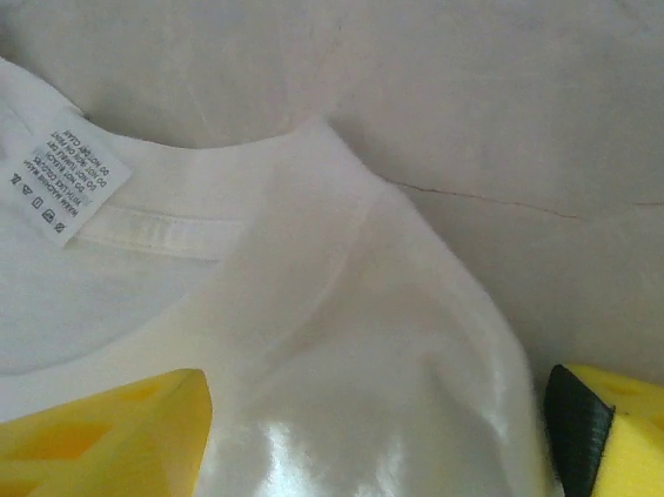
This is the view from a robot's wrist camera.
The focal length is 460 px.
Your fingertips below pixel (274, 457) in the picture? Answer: No.
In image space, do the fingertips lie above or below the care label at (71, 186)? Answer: Below.
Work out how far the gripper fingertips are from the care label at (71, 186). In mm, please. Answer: 106 millimeters.
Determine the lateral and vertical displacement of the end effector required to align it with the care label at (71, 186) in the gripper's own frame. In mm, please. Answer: Left: 88 millimeters and up: 22 millimeters.
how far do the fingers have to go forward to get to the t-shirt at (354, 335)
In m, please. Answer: 0.010 meters.
